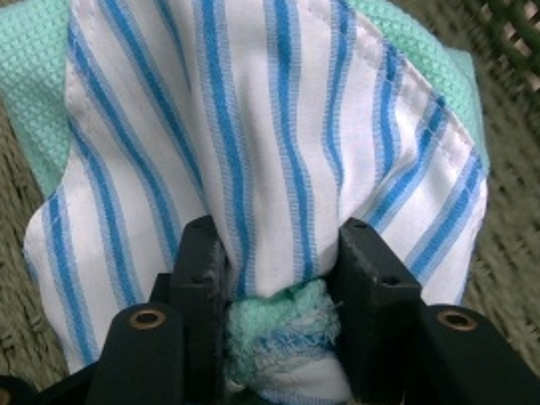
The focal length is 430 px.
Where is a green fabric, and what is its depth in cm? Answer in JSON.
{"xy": [12, 38], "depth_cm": 10.4}
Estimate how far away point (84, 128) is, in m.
0.106
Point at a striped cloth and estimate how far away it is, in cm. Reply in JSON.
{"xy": [260, 118], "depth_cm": 8.7}
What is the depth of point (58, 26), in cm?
10.7
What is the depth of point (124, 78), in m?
0.101
